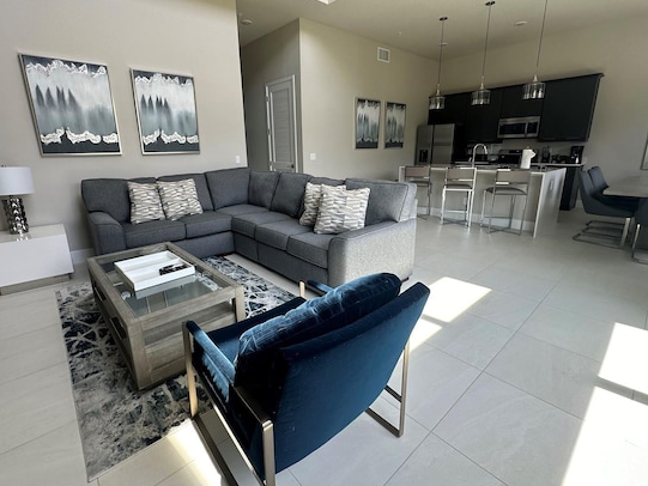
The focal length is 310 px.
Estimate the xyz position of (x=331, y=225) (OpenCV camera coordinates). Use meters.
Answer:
(0.06, -0.16, 2.63)

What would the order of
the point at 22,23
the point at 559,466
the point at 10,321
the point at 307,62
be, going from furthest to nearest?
the point at 307,62
the point at 22,23
the point at 10,321
the point at 559,466

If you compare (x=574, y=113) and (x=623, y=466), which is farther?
(x=574, y=113)

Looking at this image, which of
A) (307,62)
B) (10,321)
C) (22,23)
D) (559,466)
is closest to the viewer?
(559,466)

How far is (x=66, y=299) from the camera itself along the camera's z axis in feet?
8.24

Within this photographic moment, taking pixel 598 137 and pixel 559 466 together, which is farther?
pixel 598 137

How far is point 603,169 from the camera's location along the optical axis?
17.7ft

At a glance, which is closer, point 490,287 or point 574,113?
point 490,287

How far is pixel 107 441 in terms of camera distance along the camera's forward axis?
1339 mm

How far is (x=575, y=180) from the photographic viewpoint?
5487 mm

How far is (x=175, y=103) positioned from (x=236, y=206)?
1463mm

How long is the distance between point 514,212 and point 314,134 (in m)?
3.26

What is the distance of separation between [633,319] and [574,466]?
5.17 ft

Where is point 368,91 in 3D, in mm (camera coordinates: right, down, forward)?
(836, -2905, 5729)

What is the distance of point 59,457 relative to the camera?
1.27 meters

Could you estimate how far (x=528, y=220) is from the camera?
14.2ft

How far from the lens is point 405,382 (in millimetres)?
1311

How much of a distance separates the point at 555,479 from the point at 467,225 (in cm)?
388

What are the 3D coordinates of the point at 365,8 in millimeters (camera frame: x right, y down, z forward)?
(591, -3343, 4207)

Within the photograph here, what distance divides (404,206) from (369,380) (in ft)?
6.18

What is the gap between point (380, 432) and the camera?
4.61 feet

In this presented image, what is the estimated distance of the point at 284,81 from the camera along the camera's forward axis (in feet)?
16.4

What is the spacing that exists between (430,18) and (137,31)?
410cm
